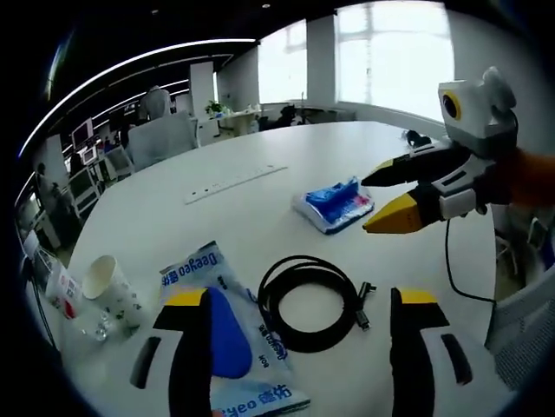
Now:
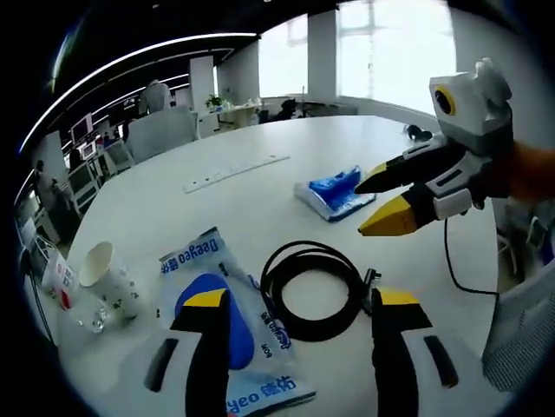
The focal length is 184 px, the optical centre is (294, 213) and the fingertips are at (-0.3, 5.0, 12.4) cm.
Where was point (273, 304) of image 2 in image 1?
[270, 317]
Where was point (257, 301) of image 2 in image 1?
[254, 313]
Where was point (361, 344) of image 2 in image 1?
[355, 355]
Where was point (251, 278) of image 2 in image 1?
[249, 291]
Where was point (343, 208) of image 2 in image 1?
[340, 221]
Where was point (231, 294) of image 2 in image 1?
[230, 307]
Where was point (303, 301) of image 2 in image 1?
[299, 313]
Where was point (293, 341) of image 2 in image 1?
[289, 352]
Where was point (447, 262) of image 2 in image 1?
[447, 267]
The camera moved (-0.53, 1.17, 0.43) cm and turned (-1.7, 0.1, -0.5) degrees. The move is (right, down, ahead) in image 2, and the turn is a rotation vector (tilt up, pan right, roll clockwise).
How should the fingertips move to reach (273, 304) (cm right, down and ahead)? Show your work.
Same point in image 1: (270, 317)
Lens distortion: too large to triangulate
Depth: about 16.4 cm
Right of the camera: about -2.0 cm
Down from the camera: about 8.8 cm
Offset = (right, down, depth) - fingertips = (-2.0, 8.8, 16.4) - (-0.3, 5.0, 12.4) = (-1.7, 3.8, 4.0) cm
Between the fingers? no
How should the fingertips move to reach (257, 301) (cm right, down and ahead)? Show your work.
Same point in image 1: (254, 313)
Lens distortion: too large to triangulate
Depth: about 17.1 cm
Right of the camera: about -3.8 cm
Down from the camera: about 8.9 cm
Offset = (right, down, depth) - fingertips = (-3.8, 8.9, 17.1) - (-0.3, 5.0, 12.4) = (-3.5, 3.9, 4.7) cm
Between the fingers? no
